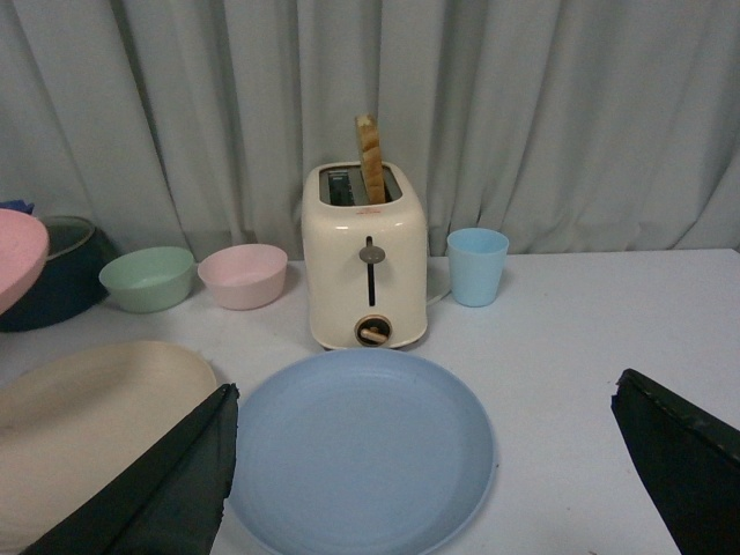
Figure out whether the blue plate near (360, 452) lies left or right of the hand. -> left
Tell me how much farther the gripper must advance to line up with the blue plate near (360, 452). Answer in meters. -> 0.197 m
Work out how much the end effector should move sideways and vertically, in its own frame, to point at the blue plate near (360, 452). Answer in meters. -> left: 0.018 m, down: 0.258 m
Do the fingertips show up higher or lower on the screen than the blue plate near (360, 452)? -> higher
